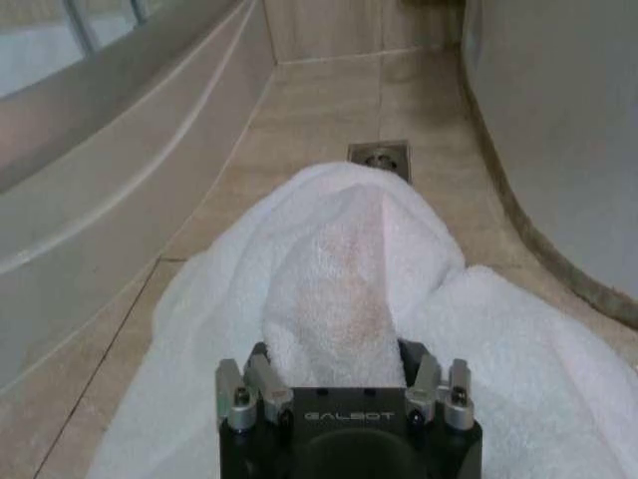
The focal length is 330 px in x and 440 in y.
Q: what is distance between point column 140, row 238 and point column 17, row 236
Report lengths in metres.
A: My estimate is 0.124 metres.
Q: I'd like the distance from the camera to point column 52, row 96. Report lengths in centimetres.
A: 35.7 centimetres, roughly.
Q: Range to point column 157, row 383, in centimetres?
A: About 24.8 centimetres.
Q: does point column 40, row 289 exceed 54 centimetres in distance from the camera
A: No.
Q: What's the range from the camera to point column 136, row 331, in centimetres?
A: Approximately 39.8 centimetres.
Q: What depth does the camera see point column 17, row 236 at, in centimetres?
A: 34.5 centimetres or so.
